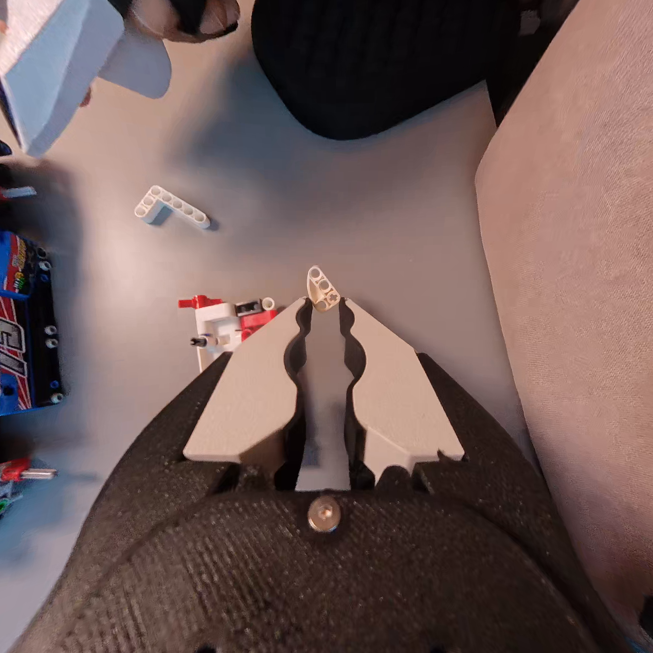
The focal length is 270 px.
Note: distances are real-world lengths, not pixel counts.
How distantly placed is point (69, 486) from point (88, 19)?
21.7 cm

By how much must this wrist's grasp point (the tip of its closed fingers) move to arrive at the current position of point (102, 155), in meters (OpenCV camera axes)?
(-0.148, -0.099, 0.029)

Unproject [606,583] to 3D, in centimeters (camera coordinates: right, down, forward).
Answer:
(15.0, 13.7, 14.6)

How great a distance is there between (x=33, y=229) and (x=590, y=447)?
13.61 inches

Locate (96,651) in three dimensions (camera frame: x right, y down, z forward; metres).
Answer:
(-0.030, 0.043, 0.036)

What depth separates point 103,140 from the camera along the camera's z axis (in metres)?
0.182

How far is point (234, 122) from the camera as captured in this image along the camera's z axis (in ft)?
0.621

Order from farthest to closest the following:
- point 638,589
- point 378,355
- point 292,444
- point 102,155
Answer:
1. point 102,155
2. point 638,589
3. point 378,355
4. point 292,444

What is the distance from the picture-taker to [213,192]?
18.3 centimetres

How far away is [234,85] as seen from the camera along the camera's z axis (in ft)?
0.632

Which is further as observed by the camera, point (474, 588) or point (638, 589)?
point (638, 589)

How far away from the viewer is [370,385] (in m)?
0.083

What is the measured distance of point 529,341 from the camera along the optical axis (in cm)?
16.3

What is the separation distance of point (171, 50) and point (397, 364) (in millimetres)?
265

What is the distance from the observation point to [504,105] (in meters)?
0.195

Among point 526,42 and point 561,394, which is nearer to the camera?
point 561,394

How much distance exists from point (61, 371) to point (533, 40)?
38.4cm

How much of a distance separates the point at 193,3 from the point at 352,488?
0.246 metres

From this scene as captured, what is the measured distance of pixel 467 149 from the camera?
0.644ft

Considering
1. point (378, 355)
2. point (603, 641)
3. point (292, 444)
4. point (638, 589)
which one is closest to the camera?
point (603, 641)

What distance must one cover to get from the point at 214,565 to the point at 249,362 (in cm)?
5.5

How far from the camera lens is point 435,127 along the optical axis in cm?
19.7

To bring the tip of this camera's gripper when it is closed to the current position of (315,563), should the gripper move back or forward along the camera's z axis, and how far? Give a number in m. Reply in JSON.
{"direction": "back", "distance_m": 0.108}

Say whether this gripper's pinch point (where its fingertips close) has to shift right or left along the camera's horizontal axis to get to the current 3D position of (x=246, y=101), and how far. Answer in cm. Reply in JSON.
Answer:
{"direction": "left", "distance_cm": 5.6}

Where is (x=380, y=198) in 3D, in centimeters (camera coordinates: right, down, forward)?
(3.7, -8.8, 18.9)

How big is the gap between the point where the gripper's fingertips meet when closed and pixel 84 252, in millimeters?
158
